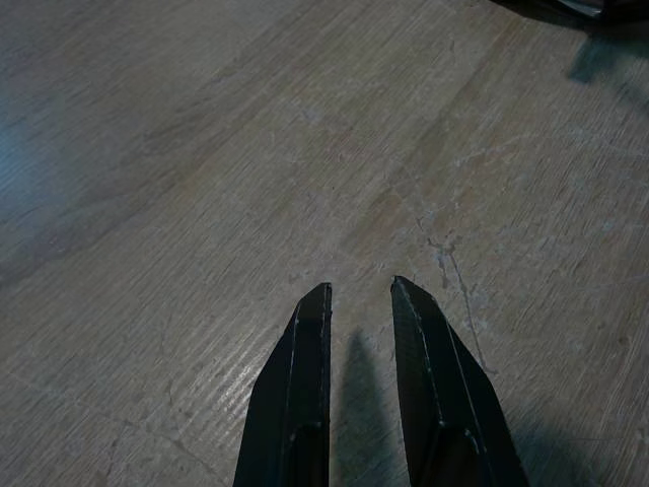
[request] Which of the spot at pixel (x=534, y=45) and the spot at pixel (x=187, y=455) is the camera farther from?
A. the spot at pixel (x=534, y=45) B. the spot at pixel (x=187, y=455)
[reply] A. the spot at pixel (x=534, y=45)
[request] Would you say the spot at pixel (x=100, y=182) lies more than 4.3 inches from where the camera is?
A. Yes B. No
[reply] A. Yes
[request] the depth at the spot at pixel (x=608, y=464)?
A. 4.7 inches B. 2.4 inches C. 1.2 inches
[reply] A. 4.7 inches
